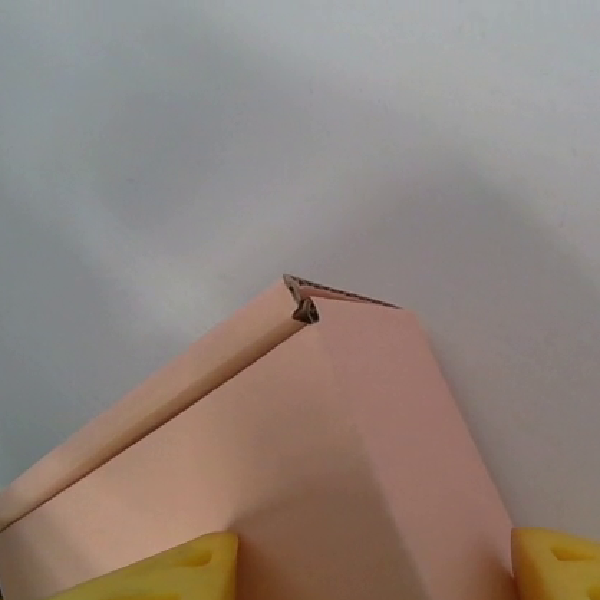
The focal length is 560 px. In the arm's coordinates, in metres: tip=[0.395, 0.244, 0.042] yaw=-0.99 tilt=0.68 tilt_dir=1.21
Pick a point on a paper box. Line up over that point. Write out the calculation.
Paper box: pixel (346, 488)
Where the gripper would land: (382, 554)
Offset right in the picture ≈ 0.002 m
Offset up in the picture ≈ 0.013 m
Picture right, in the arm's axes = (cos(yaw), sin(yaw)) = (cos(-0.99), sin(-0.99)) = (0.549, -0.836)
Picture up, in the arm's axes = (-sin(yaw), cos(yaw)) = (0.836, 0.549)
Move = offset right × picture right + offset up × picture up = 0.002 × (0.549, -0.836) + 0.013 × (0.836, 0.549) = (0.012, 0.005) m
New position = tip + move = (0.395, 0.244) + (0.012, 0.005) = (0.407, 0.249) m
Length of the move = √(0.012² + 0.005²) = 0.013 m
Lined up before the move (within 0.02 m)? 0.013 < 0.02, so yes
